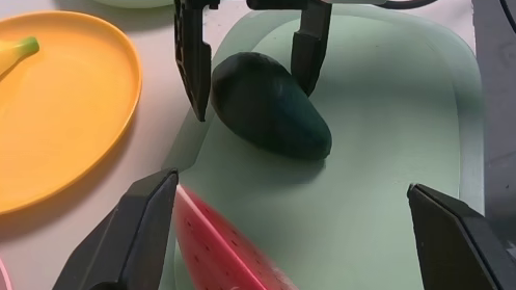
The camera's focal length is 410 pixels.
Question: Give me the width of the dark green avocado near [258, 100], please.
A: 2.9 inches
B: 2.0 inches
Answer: B

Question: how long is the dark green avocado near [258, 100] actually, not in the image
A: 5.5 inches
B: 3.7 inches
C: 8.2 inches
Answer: B

